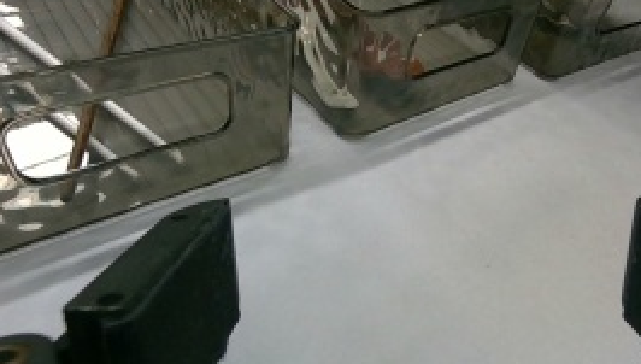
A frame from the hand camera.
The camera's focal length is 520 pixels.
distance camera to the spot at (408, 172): 280 mm
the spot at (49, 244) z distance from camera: 230 mm
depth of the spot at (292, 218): 250 mm
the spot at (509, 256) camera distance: 240 mm
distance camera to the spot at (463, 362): 199 mm
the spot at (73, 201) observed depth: 225 mm
